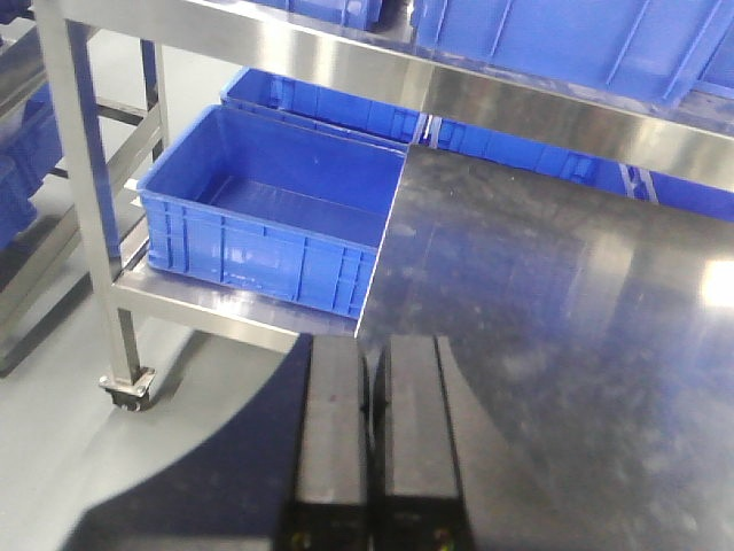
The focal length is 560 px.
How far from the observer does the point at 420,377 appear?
0.10 metres

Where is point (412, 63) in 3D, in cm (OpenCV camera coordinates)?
(5.6, -17.9, 54.3)

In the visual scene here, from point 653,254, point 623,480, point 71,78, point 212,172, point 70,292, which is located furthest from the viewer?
point 70,292

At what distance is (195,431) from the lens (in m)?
1.10

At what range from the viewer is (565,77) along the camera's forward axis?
22.65 inches

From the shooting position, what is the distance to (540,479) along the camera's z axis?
14.05 inches

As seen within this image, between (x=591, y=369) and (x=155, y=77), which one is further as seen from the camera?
(x=155, y=77)

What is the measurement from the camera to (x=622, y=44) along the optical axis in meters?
0.55

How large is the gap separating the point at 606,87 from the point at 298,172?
1.969 feet

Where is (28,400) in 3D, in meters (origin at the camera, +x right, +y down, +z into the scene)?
(-0.718, 0.331, 1.259)

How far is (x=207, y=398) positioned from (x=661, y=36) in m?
1.04

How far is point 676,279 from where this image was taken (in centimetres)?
47.0

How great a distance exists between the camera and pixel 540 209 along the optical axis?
521 millimetres

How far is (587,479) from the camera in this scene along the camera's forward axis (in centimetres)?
35.2

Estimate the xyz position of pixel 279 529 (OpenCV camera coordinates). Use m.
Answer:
(-0.008, 0.030, 0.061)

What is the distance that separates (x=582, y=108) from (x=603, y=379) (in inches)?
10.52

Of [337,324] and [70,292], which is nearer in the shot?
[337,324]

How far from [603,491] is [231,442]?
1.119ft

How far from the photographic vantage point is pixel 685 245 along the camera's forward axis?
506mm

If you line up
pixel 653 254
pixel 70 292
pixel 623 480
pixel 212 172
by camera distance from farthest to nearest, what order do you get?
1. pixel 70 292
2. pixel 212 172
3. pixel 653 254
4. pixel 623 480

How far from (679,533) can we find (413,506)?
0.34 metres

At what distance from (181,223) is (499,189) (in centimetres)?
50.7
